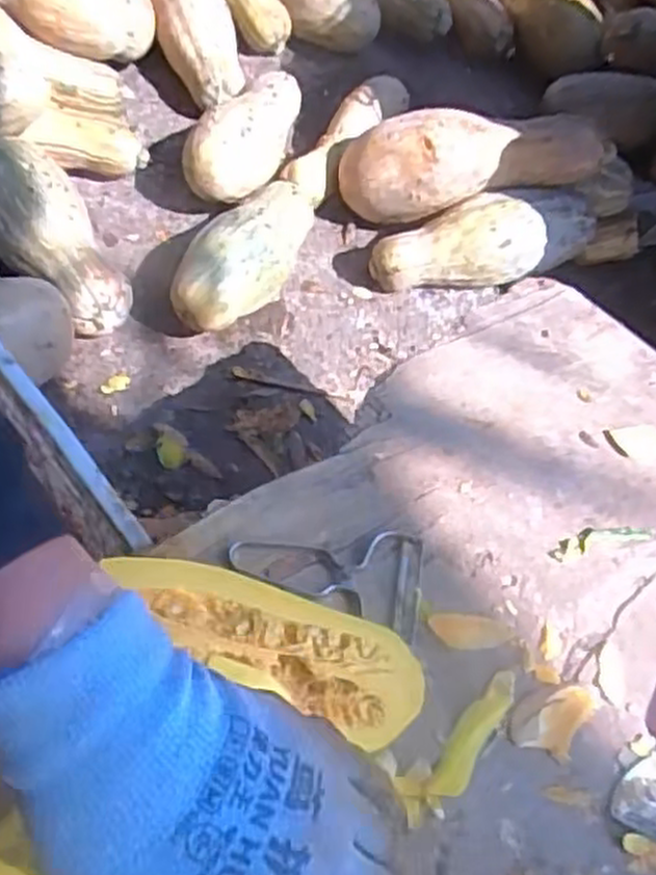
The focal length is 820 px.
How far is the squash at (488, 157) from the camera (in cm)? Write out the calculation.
Opposite edges: (336, 186), (592, 122)
Physical size: about 37.5 cm
Apparent size = sqrt((592 - 336)^2 + (186 - 122)^2) = 264 px
Depth = focal length * physical size / apparent size = 820 * 37.5 / 264 = 116.5 cm
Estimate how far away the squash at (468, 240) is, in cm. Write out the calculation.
Opposite edges: (371, 279), (587, 208)
Physical size: about 32.1 cm
Apparent size = sqrt((587 - 371)^2 + (279 - 208)^2) = 227 px
Depth = focal length * physical size / apparent size = 820 * 32.1 / 227 = 116.0 cm
